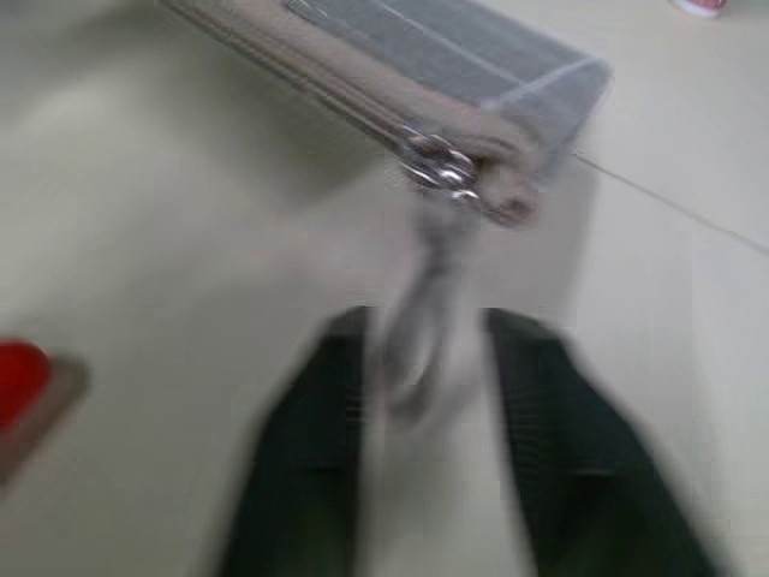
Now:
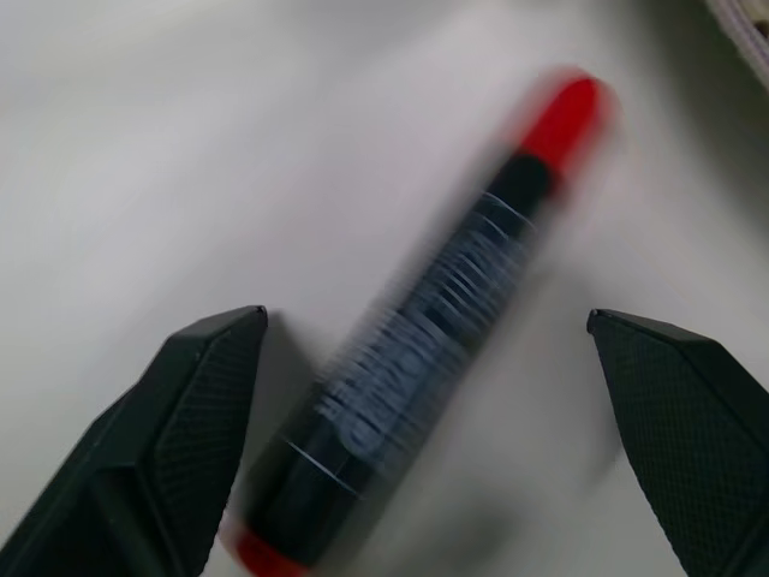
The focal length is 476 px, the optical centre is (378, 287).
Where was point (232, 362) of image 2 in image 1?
on the gripper
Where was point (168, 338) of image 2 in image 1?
on the gripper
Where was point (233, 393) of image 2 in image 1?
on the gripper
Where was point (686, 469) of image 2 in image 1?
on the gripper
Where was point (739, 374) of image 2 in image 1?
on the gripper
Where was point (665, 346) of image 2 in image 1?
on the gripper
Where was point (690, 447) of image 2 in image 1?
on the gripper
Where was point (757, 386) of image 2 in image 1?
on the gripper
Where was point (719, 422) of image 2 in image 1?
on the gripper
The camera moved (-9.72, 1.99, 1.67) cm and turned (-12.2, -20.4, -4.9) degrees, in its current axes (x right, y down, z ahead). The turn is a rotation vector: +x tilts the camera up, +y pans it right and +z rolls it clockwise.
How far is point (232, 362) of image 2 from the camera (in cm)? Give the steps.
In image 1: it moves with the camera, so can't triangulate
Depth by eye ≈ 7.8 cm
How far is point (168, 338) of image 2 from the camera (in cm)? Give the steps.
In image 1: it moves with the camera, so can't triangulate
Depth by eye ≈ 7.3 cm
